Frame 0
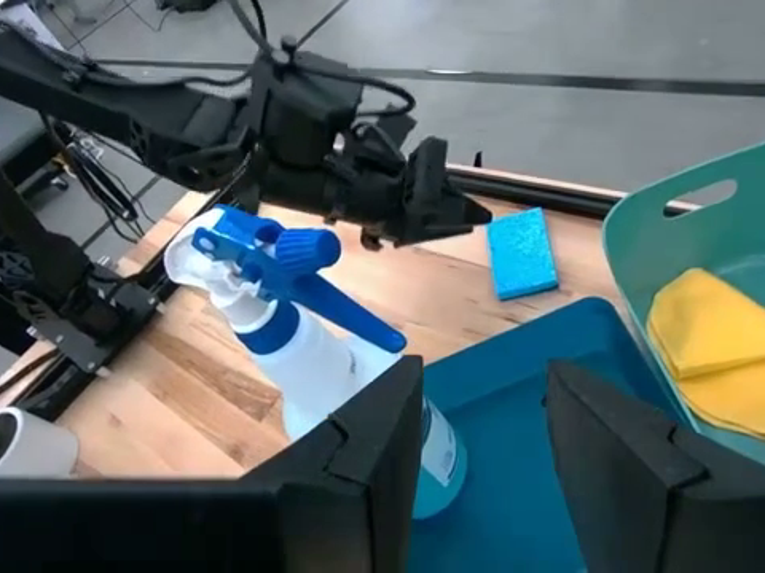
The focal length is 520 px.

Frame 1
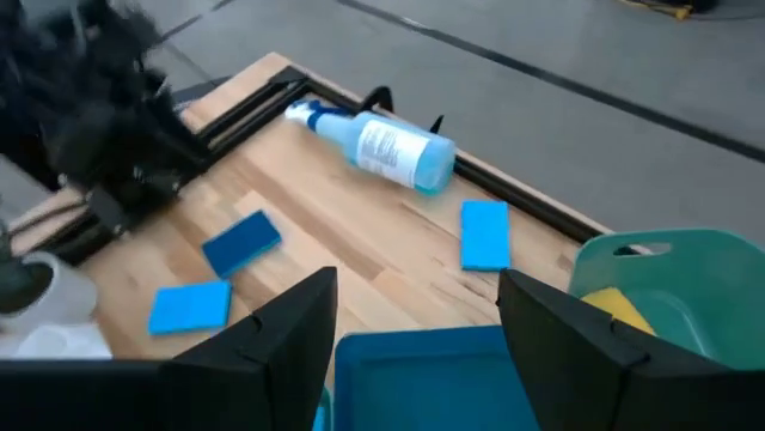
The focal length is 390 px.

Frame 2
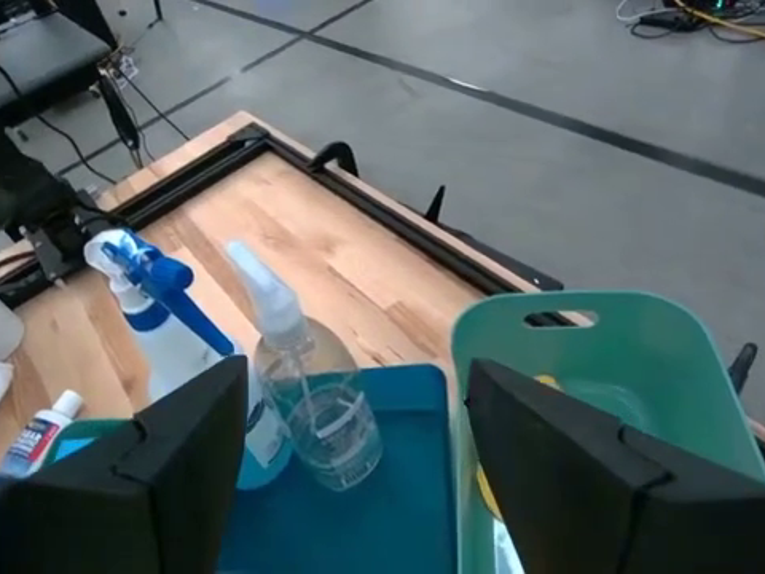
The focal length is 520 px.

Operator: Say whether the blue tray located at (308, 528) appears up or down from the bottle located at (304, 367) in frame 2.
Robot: down
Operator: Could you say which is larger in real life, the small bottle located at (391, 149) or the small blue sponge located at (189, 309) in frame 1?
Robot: small bottle
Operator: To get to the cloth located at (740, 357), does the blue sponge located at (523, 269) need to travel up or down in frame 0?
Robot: down
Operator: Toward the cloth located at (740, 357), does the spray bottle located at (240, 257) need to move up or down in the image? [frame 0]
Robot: down
